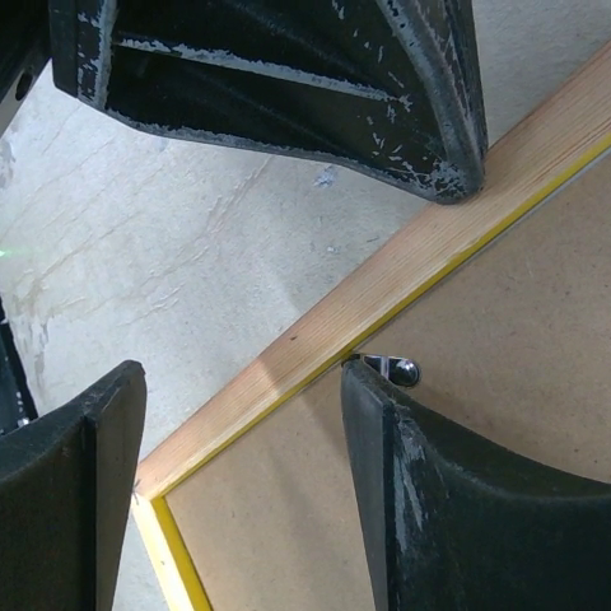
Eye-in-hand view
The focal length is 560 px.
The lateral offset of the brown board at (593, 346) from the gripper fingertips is 7.4 centimeters to the right.
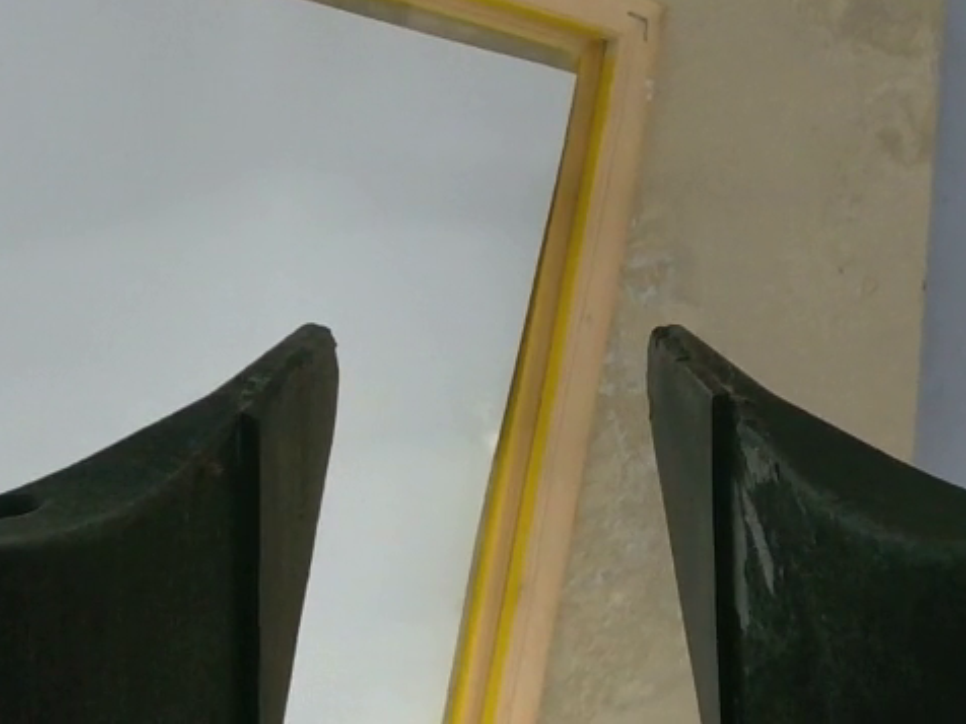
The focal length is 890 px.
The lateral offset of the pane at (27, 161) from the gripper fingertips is 11.9 centimeters to the left.
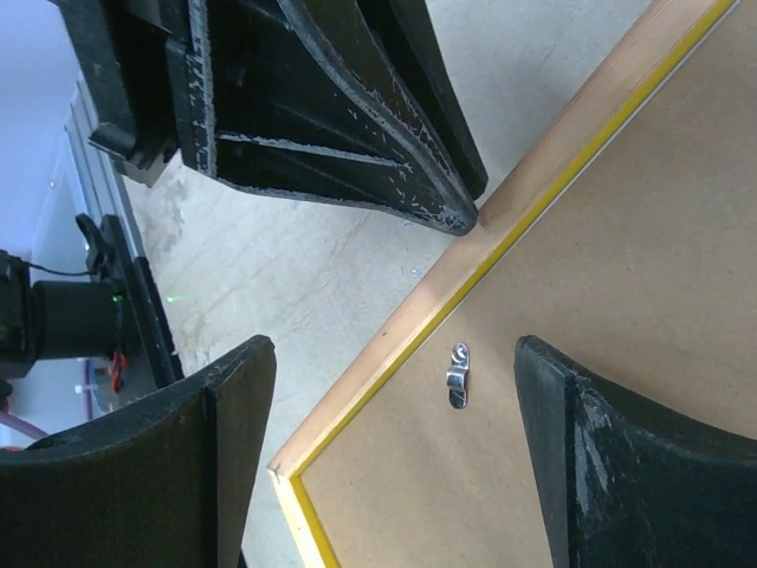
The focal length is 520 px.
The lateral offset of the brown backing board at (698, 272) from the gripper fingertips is 8.3 centimeters to the right.
